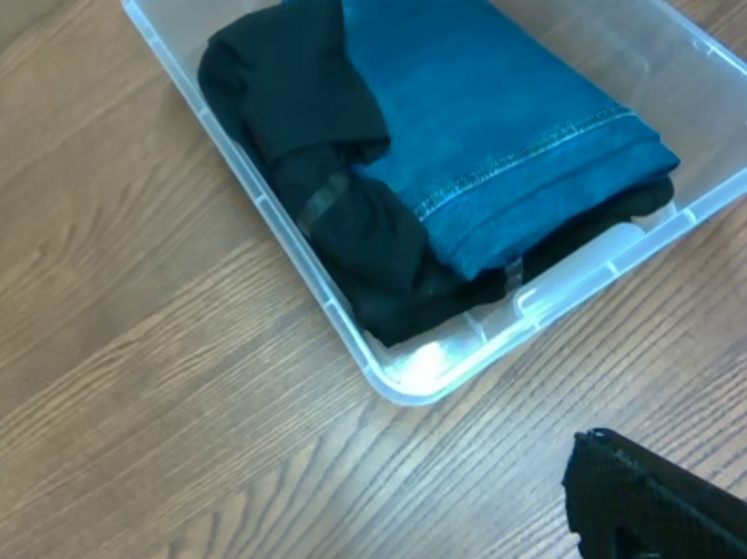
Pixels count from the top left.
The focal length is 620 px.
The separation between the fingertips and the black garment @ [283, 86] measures 34.6 cm.
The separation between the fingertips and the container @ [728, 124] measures 39.3 cm.
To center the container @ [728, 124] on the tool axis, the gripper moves 26.7 cm to the right and 3.0 cm down.
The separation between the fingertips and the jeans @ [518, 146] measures 34.4 cm.
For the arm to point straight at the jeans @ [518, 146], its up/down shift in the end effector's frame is 5.1 cm down.
